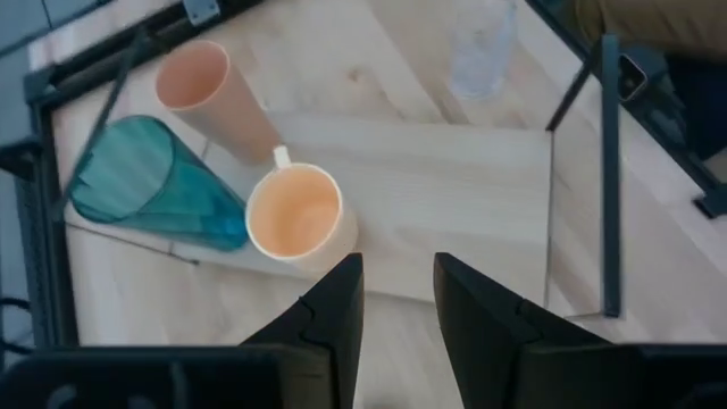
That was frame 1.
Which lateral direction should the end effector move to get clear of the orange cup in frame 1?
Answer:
right
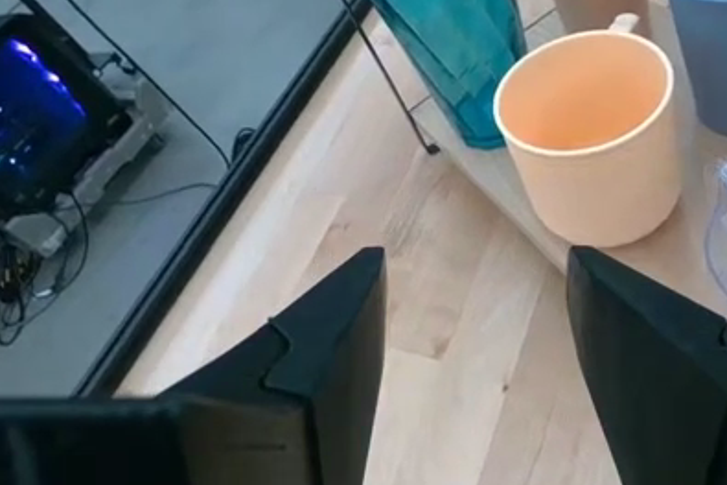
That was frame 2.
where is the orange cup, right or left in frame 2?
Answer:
right
